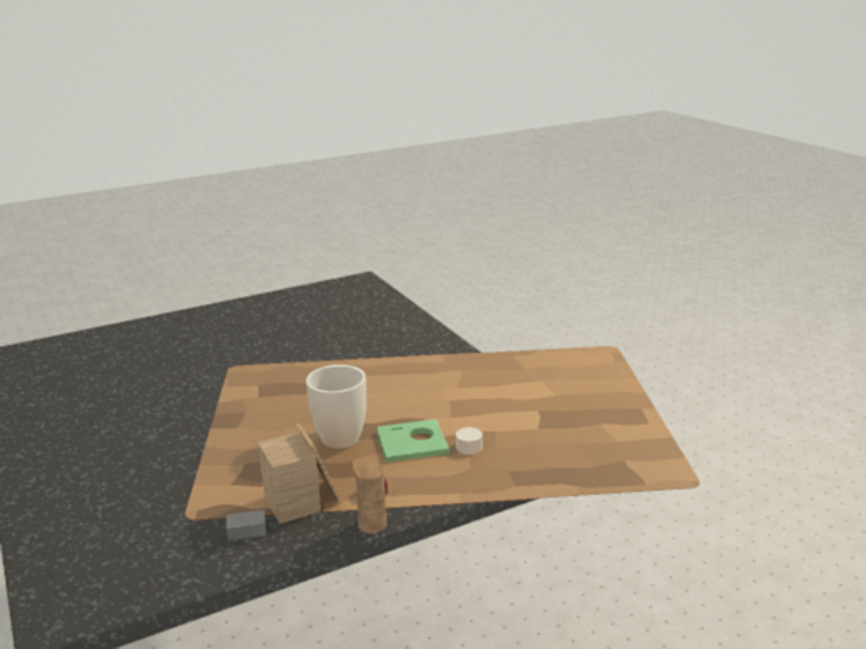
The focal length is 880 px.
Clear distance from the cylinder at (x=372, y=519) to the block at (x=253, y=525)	113 millimetres
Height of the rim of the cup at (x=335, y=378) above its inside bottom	91 millimetres
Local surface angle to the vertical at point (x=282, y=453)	90 deg
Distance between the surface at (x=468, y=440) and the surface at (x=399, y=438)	101 millimetres
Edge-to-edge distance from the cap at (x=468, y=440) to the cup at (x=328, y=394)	132 millimetres
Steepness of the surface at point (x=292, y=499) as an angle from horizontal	90 deg
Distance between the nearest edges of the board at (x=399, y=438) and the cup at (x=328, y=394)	23 millimetres
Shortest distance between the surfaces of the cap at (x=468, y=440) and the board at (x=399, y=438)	13 millimetres
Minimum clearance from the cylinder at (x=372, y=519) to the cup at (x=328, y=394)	153 millimetres
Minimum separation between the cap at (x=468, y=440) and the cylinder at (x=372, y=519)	178 millimetres
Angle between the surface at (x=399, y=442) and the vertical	90 deg
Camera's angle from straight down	66 deg
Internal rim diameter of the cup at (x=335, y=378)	75 millimetres
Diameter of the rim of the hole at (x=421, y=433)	35 millimetres
